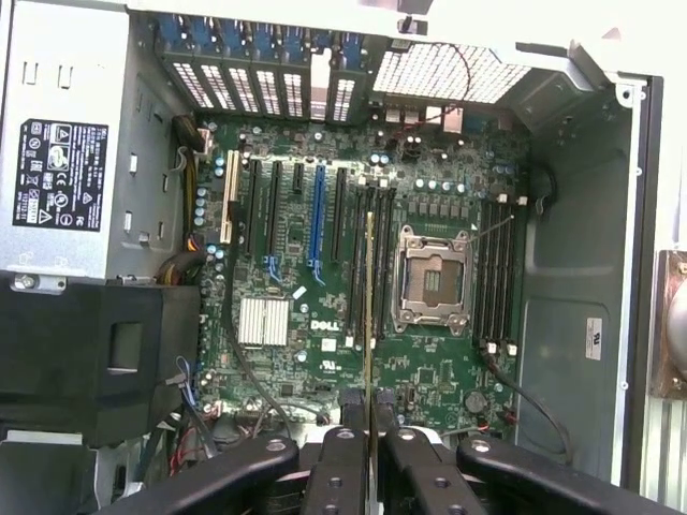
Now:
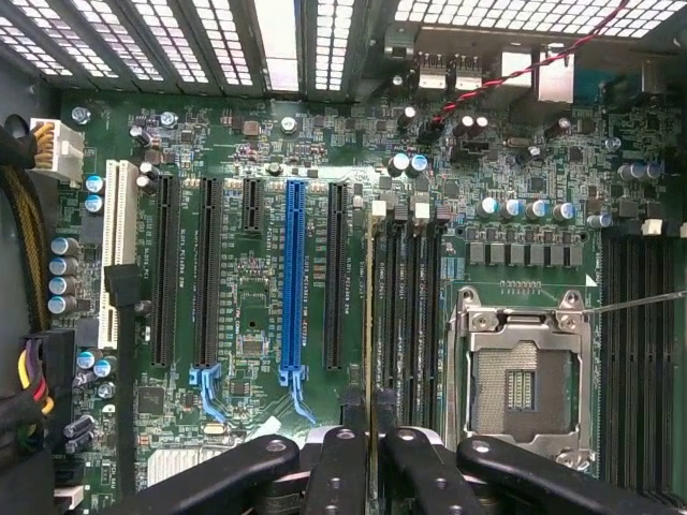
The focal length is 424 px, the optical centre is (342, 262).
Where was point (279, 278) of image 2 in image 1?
[309, 215]
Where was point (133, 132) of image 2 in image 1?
[241, 136]
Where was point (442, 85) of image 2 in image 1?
[397, 120]
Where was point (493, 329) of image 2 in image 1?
[419, 247]
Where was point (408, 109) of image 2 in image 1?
[380, 132]
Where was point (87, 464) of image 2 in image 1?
[207, 304]
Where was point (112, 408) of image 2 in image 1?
[221, 276]
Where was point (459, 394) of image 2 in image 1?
[400, 280]
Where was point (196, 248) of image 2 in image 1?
[268, 197]
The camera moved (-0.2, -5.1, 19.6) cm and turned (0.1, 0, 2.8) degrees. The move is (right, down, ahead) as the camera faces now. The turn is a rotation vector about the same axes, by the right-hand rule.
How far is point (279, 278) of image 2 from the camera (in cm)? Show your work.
Same point in image 1: (309, 215)
Lens distortion: small
With the camera's turn undone = (309, 215) rotated by (-0.1, 0, -2.8) degrees = (307, 217)
Disparity in y = 217 − 278 = -61 px
Pixels from centre = 217 − 262 = -45 px
Depth = (focal length × move down − pixels from centre × move ahead) / disparity = (424 × (-5.1) − (-45) × 19.6) / (-61) = (-2162.4 − (-882)) / (-61) = -1280.4 / (-61) = 21.0 cm
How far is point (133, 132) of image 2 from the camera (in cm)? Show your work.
Same point in image 1: (241, 136)
Lens distortion: small
With the camera's turn undone = (241, 136) rotated by (-0.1, 0, -2.8) degrees = (235, 142)
Disparity in x = 235 − 133 = 102 px
Pixels from centre = 235 − 342 = -107 px
Depth = (focal length × move right − pixels from centre × move ahead) / disparity = (424 × (-0.2) − (-107) × 19.6) / 102 = (-84.8 − (-2097.2)) / 102 = 2012.4 / 102 = 19.7 cm
